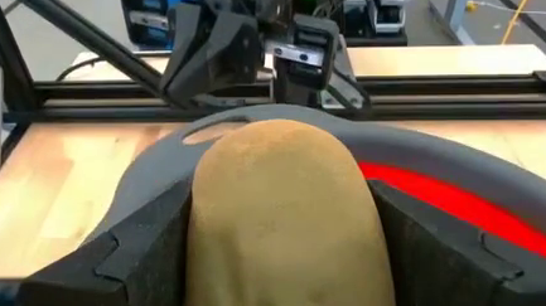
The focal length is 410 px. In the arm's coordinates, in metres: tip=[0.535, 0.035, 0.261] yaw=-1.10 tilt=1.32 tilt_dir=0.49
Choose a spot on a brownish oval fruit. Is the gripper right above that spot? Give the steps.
Brownish oval fruit: at (283, 228)
Spot straight below the gripper: (277, 197)
Offset right in the image ~ 0.000 m
Offset up in the image ~ -0.021 m
Image right, in the arm's axes = (cos(yaw), sin(yaw)) = (cos(-1.10), sin(-1.10)) = (0.454, -0.891)
Image up, in the arm's axes = (-sin(yaw), cos(yaw)) = (0.891, 0.454)
Move = offset right * image right + offset up * image up = 0.000 * (0.454, -0.891) + (-0.021) * (0.891, 0.454) = (-0.019, -0.010) m
Target = tip + move = (0.535, 0.035) + (-0.019, -0.010) = (0.516, 0.025) m
Distance to move = sqrt((-0.019)**2 + (-0.010)**2) = 0.021 m
Lined up (within 0.02 m)? 0.021 >= 0.02, so no
